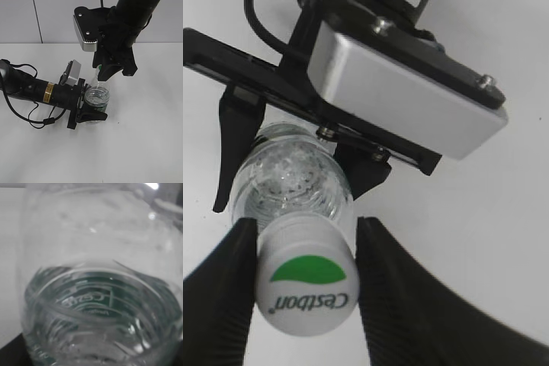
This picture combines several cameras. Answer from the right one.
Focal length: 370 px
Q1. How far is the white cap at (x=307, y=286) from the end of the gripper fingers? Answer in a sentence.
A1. The Euclidean distance from the gripper fingertips to the white cap at (x=307, y=286) is 2.1 cm.

